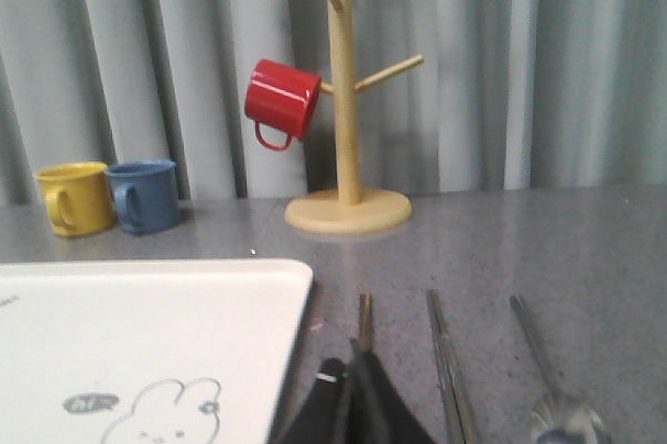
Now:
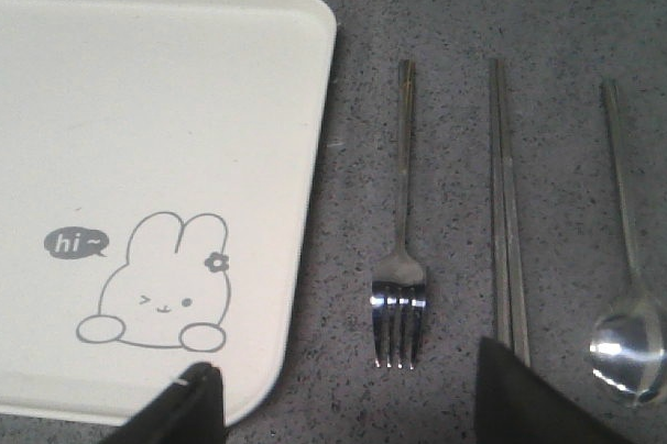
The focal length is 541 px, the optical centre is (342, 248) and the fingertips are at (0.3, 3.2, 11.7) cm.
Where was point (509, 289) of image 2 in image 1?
[457, 409]
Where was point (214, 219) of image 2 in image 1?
[209, 381]
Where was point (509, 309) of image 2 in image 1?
[459, 422]
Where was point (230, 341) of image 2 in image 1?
out of view
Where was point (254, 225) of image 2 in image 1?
[243, 383]
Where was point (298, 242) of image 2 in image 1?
[278, 391]
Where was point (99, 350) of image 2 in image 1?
out of view
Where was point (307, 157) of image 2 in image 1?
[288, 343]
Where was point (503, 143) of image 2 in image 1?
[441, 328]
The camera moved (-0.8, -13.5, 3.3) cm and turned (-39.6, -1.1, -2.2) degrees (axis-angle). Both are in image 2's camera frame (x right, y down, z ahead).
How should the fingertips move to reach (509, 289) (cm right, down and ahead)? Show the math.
Match in image 1: (457, 409)
Lens distortion: small
Without the rotation = (457, 409) rotated by (39.6, 1.1, 2.2) degrees = (474, 23)
Parallax in y = 23 - 289 = -266 px
Pixels from centre = 23 - 248 = -225 px
Depth = (focal length · move down - pixels from centre · move ahead) / parallax = (541 · (-13.5) - (-225) · 3.3) / (-266) = (-7303.5 - (-742.5)) / (-266) = -6561 / (-266) = 24.7 cm
Right of the camera = (x - centre x) · depth / focal length = (509 - 342) · 24.7 / 541 = 7.6 cm
Down from the camera = (y - centre y) · depth / focal length = (289 - 248) · 24.7 / 541 = 1.9 cm
From the fingertips = (right, down, depth) - fingertips = (7.6, 1.9, 24.7) - (0.3, 3.2, 11.7) = (7.3, -1.3, 13.0) cm
Between the fingers? no
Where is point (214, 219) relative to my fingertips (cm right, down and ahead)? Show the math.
Match in image 1: (209, 381)
Lens distortion: small
Without the rotation = (209, 381) rotated by (39.6, 1.1, 2.2) degrees = (212, -19)
Parallax in y = -19 - 219 = -238 px
Pixels from centre = -19 - 248 = -267 px
Depth = (focal length · move down - pixels from centre · move ahead) / parallax = (541 · (-13.5) - (-267) · 3.3) / (-238) = (-7303.5 - (-881.1)) / (-238) = -6422.4 / (-238) = 27.0 cm
Right of the camera = (x - centre x) · depth / focal length = (214 - 342) · 27.0 / 541 = -6.4 cm
Down from the camera = (y - centre y) · depth / focal length = (219 - 248) · 27.0 / 541 = -1.4 cm
From the fingertips = (right, down, depth) - fingertips = (-6.4, -1.4, 27.0) - (0.3, 3.2, 11.7) = (-6.7, -4.6, 15.3) cm
Between the fingers? no
